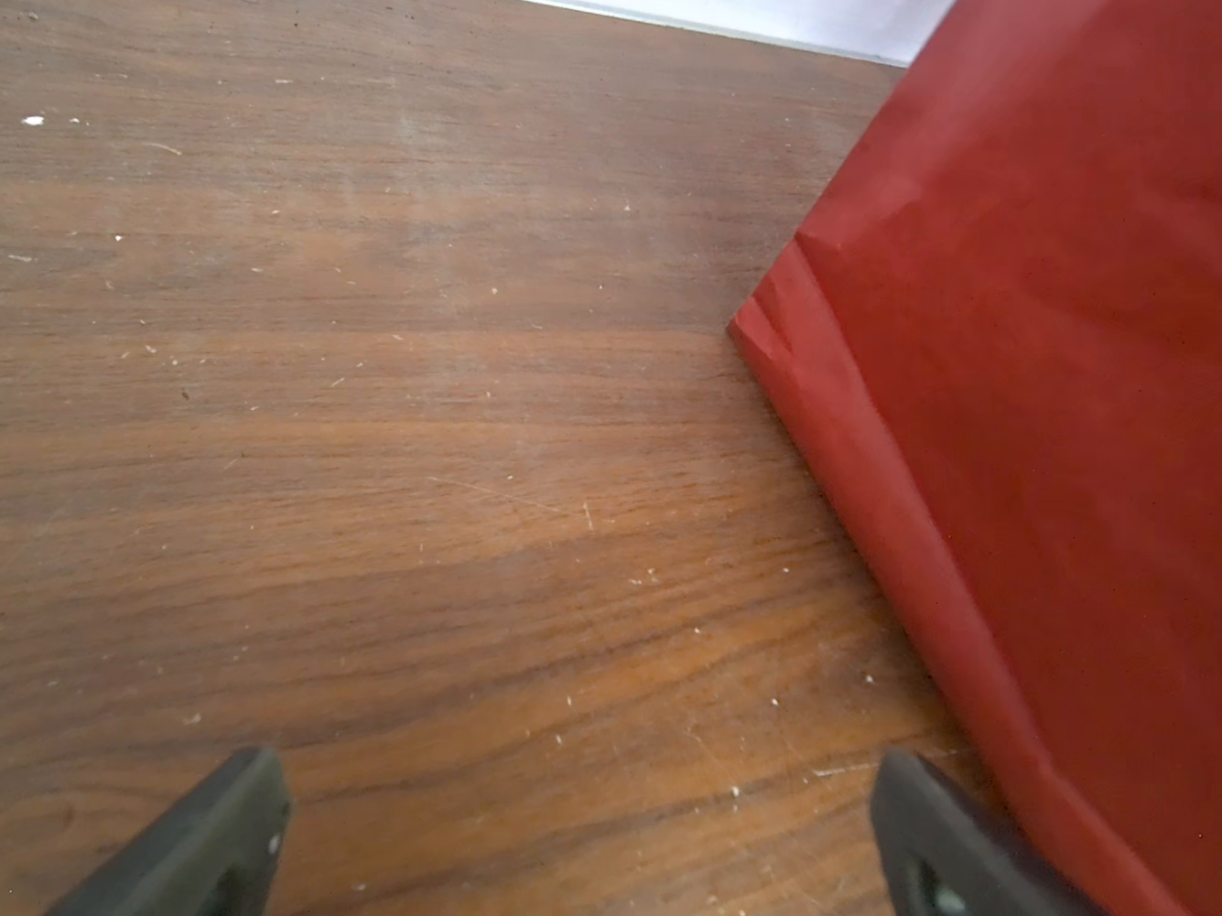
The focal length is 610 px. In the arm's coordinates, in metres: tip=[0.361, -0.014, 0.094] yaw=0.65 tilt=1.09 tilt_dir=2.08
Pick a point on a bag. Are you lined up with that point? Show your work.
Bag: pixel (1166, 387)
Where the gripper would land if lowered vertically: (495, 793)
Offset right in the picture ≈ 0.126 m
Offset up in the picture ≈ 0.065 m
Picture right, in the arm's axes = (cos(yaw), sin(yaw)) = (cos(0.65), sin(0.65)) = (0.796, 0.605)
Picture up, in the arm's axes = (-sin(yaw), cos(yaw)) = (-0.605, 0.796)
Move = offset right * picture right + offset up * picture up = 0.126 * (0.796, 0.605) + 0.065 * (-0.605, 0.796) = (0.061, 0.128) m
New position = tip + move = (0.361, -0.014) + (0.061, 0.128) = (0.422, 0.114) m
Length of the move = sqrt(0.061^2 + 0.128^2) = 0.142 m
Lined up (within 0.02 m)? 0.142 >= 0.02, so no
